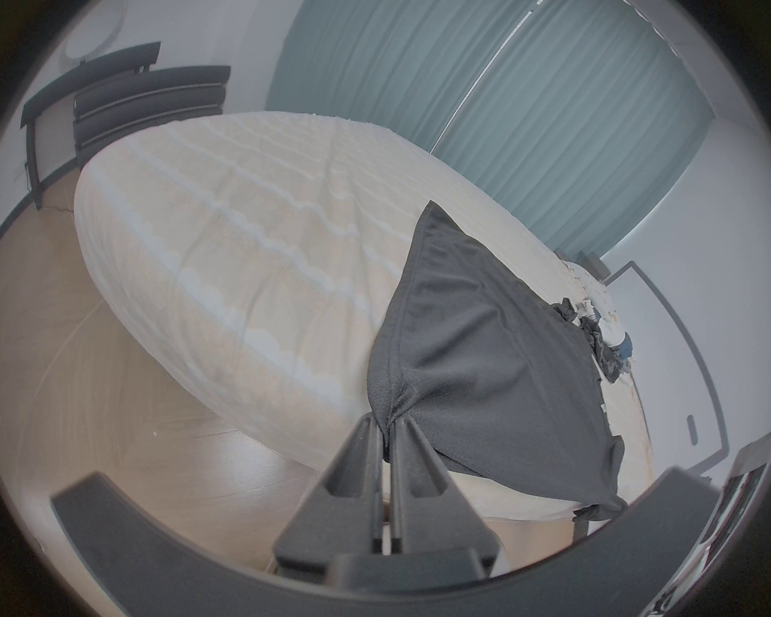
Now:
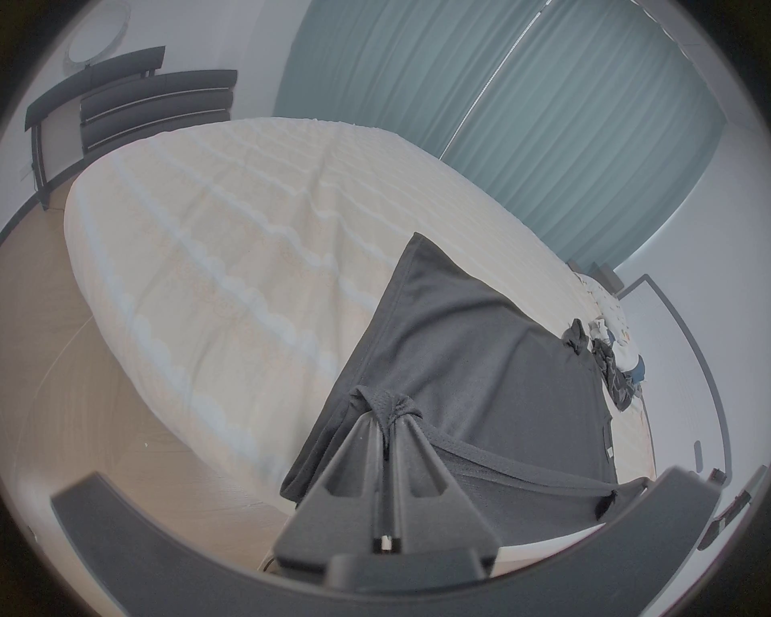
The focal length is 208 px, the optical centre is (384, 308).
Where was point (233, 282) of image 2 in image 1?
[275, 242]
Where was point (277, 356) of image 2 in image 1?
[321, 297]
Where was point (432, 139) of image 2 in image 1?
[422, 135]
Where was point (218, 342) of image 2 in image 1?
[268, 286]
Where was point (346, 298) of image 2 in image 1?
[369, 259]
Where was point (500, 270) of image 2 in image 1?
[492, 250]
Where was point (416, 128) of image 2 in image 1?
[406, 123]
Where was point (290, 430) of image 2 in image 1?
[337, 354]
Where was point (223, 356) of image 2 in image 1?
[274, 297]
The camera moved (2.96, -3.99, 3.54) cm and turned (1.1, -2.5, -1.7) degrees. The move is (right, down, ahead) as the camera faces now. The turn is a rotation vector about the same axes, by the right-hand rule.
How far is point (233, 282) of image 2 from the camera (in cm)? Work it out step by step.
Match in image 1: (275, 242)
Lens distortion: too large to triangulate
Depth by eye: about 14.5 cm
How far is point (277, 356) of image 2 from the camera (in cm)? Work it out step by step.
Match in image 1: (321, 297)
Lens distortion: too large to triangulate
Depth by eye: about 13.2 cm
